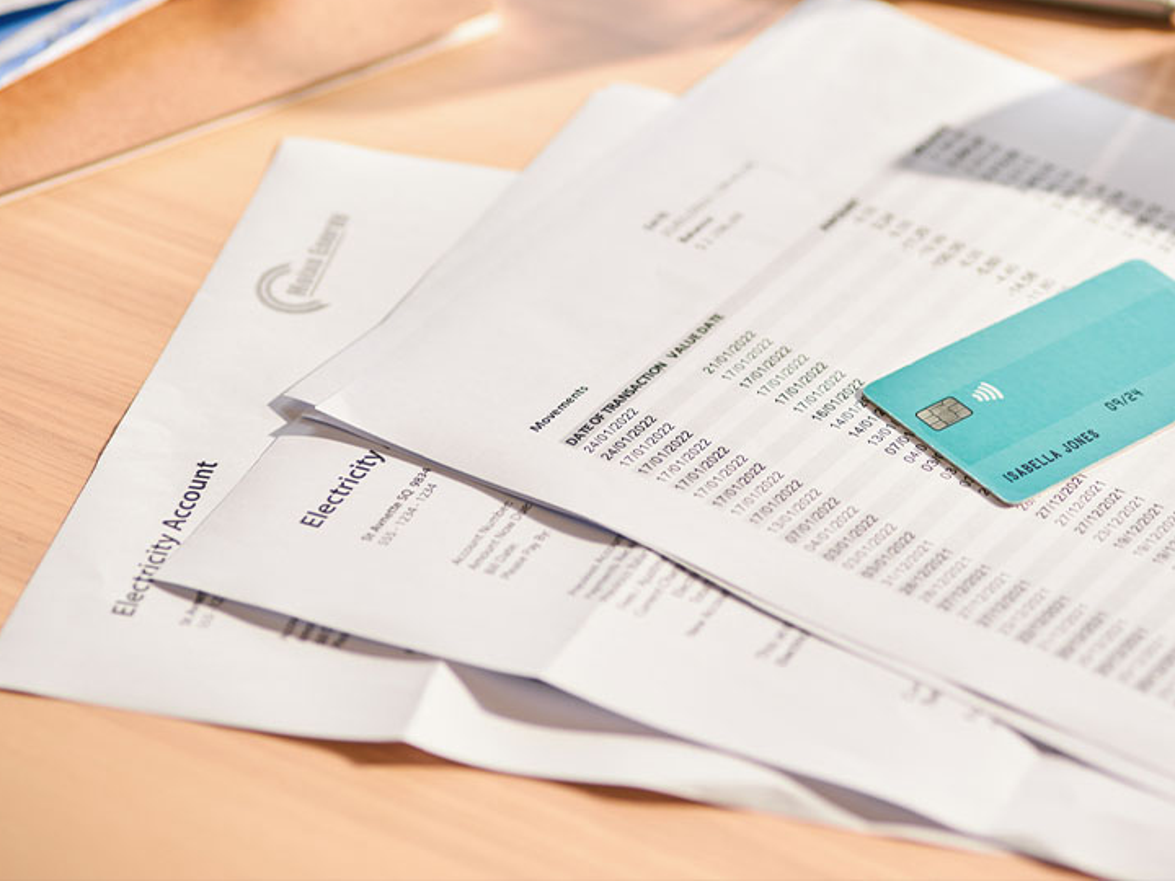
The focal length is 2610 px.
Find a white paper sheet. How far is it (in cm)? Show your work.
Location: (217, 433)
Endpoints: (193, 307), (506, 770)
Size in the image = √((506 - 193)² + (770 - 307)²) = 559 px
Real size ≈ 12.7 cm
Distance = focal length · real size / size in the image = 2610 · 12.7 / 559 = 59.3 cm
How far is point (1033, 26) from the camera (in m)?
0.771
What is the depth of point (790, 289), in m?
0.662
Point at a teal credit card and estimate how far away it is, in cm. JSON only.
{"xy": [1071, 380], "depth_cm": 63.1}
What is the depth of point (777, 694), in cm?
56.4
